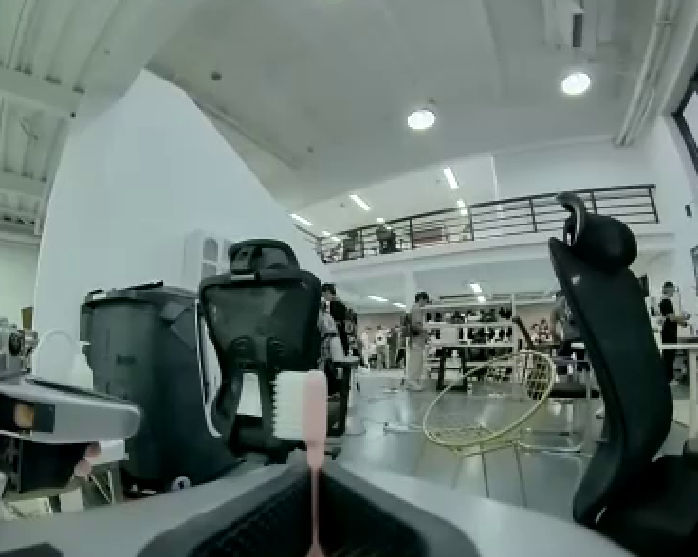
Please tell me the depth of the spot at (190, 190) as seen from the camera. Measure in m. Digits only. 2.46
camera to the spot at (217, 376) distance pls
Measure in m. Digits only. 1.38
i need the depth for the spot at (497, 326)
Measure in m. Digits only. 4.77
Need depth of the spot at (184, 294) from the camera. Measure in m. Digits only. 1.25
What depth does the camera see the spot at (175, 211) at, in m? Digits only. 2.28
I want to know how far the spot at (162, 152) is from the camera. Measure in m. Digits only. 2.17
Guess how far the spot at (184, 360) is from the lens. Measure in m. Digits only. 1.19
